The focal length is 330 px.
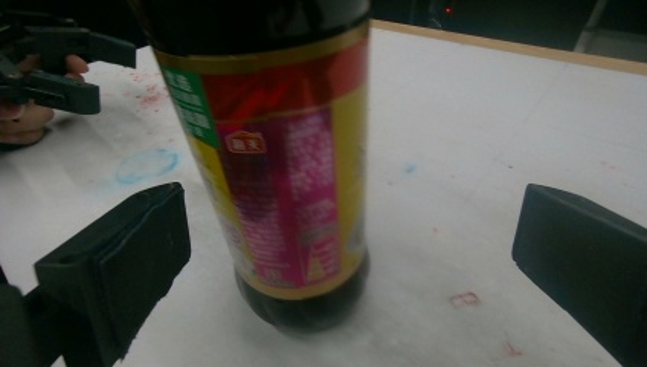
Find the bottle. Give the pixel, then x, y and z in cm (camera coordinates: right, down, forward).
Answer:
(278, 153), at (-1.2, -0.8, 8.7)

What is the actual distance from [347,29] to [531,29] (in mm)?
1825

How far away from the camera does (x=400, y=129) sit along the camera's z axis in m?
0.29

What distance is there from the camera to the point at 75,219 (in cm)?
22.5

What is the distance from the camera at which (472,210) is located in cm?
21.1

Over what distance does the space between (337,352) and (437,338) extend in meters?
0.05

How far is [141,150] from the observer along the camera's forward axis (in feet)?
0.94

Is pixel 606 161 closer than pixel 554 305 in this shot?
No

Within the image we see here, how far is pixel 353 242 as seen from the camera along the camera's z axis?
12.7 centimetres

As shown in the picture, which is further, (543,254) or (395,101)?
(395,101)

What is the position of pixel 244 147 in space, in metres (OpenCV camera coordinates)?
(-0.020, -0.009, 0.086)

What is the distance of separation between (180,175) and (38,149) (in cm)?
15.2

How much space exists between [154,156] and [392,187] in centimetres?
19.8

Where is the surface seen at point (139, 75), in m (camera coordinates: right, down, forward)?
(-0.233, -0.136, 0.418)

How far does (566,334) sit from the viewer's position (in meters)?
0.15

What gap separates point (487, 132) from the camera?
0.905 ft

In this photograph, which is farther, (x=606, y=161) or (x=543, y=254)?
(x=606, y=161)

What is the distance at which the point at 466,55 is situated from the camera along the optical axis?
40.6 centimetres
